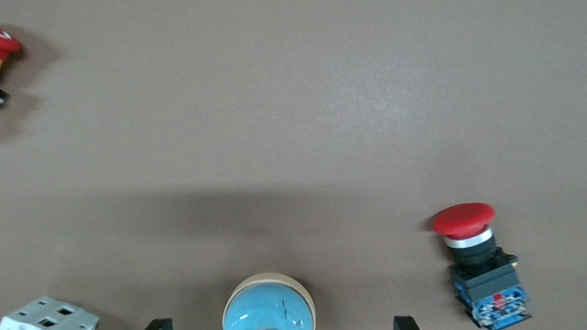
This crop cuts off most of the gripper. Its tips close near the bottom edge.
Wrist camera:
Verify: TCP axis passes within 0.8 inches of the blue bell near (270, 324). Write 1 for yes and 0 for no. 0
If the end effector travels 4 inches straight along where it's pointed, does it stop short of the blue bell near (270, 324)? Write 1 for yes and 0 for no. 0
